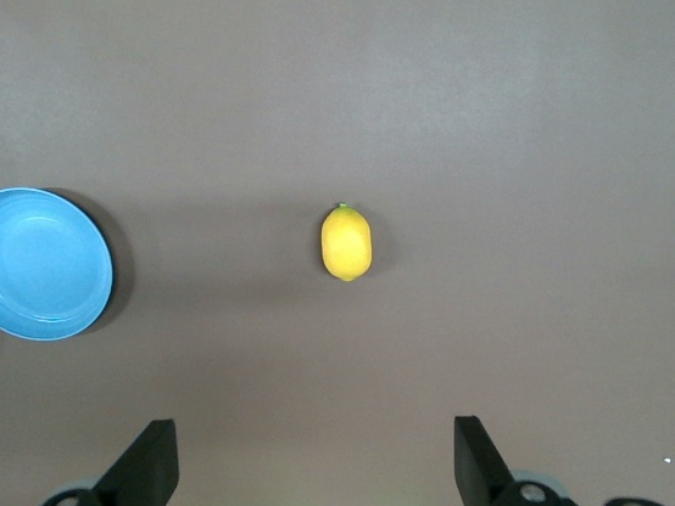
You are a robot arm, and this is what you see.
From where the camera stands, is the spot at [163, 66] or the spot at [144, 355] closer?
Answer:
spot at [163, 66]
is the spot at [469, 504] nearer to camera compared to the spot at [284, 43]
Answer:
yes
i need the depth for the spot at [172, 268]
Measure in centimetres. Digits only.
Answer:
61.2
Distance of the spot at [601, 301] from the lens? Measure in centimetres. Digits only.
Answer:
60.2
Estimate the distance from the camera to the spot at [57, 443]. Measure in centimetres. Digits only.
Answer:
67.7
